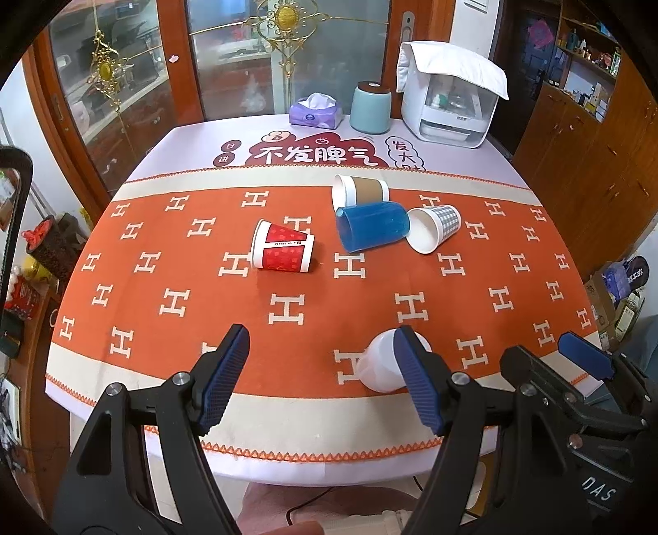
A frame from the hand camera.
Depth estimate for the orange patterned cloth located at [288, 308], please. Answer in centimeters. 34 cm
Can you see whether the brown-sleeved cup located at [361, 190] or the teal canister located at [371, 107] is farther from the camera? The teal canister
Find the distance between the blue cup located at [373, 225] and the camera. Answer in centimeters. 36 cm
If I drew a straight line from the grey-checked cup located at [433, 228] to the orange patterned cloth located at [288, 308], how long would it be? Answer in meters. 0.25 m
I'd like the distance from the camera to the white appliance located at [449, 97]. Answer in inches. 21 in
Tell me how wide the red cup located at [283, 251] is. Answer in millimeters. 80 mm
